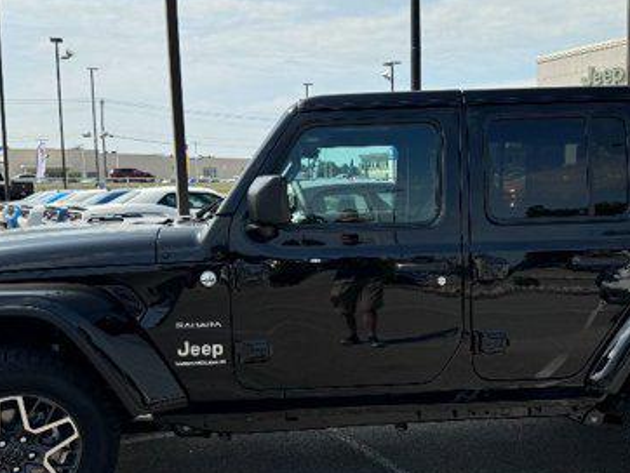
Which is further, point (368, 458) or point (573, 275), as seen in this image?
point (368, 458)

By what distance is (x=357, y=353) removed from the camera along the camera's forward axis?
12.6ft

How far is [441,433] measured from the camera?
5208 mm

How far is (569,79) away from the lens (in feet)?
134

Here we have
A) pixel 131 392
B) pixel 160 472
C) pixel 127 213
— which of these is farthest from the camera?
pixel 127 213

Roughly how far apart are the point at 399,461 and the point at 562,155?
6.68 feet

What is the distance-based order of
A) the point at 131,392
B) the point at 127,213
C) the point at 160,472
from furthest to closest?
the point at 127,213, the point at 160,472, the point at 131,392

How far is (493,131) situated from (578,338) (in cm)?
110

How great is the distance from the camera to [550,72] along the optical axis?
4227 centimetres

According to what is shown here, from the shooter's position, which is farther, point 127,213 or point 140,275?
point 127,213

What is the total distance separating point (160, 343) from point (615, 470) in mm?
2638

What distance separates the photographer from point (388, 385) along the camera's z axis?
390 centimetres

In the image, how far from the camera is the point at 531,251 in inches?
151

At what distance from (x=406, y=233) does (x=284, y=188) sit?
631mm

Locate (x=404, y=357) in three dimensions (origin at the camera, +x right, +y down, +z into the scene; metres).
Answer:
(0.43, 0.58, 3.87)

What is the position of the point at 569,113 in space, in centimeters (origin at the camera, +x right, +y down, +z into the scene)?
(126, -60, 394)

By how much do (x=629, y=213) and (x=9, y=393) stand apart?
3.02 metres

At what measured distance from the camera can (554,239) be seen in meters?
3.85

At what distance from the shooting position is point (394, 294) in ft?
12.6

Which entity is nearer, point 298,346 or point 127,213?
point 298,346

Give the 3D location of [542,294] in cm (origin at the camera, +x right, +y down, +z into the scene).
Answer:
(110, 28, 384)

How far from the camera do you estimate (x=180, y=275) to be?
3.86m

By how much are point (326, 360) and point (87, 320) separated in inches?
43.4
